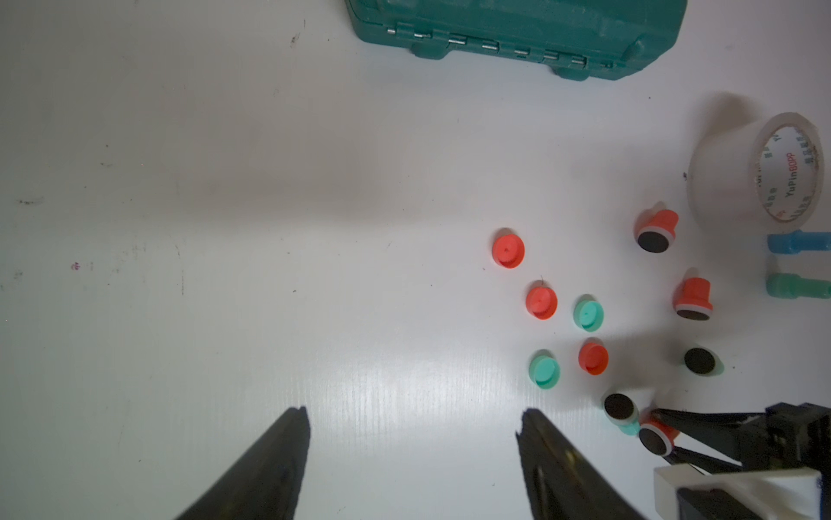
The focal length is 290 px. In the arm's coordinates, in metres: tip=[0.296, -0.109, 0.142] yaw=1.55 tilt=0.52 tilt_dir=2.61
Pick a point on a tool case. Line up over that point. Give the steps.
Tool case: pixel (601, 38)
Spot straight below the gripper: (368, 327)
Offset right in the image ≈ 0.157 m
Offset up in the image ≈ 0.192 m
Image right, in the arm's axes = (cos(yaw), sin(yaw)) = (cos(1.55), sin(1.55)) = (0.021, 1.000)
Image up, in the arm's axes = (-sin(yaw), cos(yaw)) = (-1.000, 0.021)
Move = offset right × image right + offset up × image up = 0.157 × (0.021, 1.000) + 0.192 × (-1.000, 0.021) = (-0.189, 0.161) m
New position = tip + move = (0.296, -0.109) + (-0.189, 0.161) = (0.107, 0.052) m
Length of the move = √((-0.189)² + 0.161²) = 0.248 m
Lined up before moving (within 0.02 m)? 0.248 ≥ 0.02, so no
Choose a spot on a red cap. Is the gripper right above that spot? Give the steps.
Red cap: pixel (509, 248)
Spot straight below the gripper: (368, 327)
Offset right in the image ≈ 0.117 m
Offset up in the image ≈ 0.055 m
Image right, in the arm's axes = (cos(yaw), sin(yaw)) = (cos(1.55), sin(1.55)) = (0.021, 1.000)
Image up, in the arm's axes = (-sin(yaw), cos(yaw)) = (-1.000, 0.021)
Move = offset right × image right + offset up × image up = 0.117 × (0.021, 1.000) + 0.055 × (-1.000, 0.021) = (-0.053, 0.118) m
New position = tip + move = (0.296, -0.109) + (-0.053, 0.118) = (0.243, 0.009) m
Length of the move = √((-0.053)² + 0.118²) = 0.129 m
Lined up (within 0.02 m)? 0.129 ≥ 0.02, so no
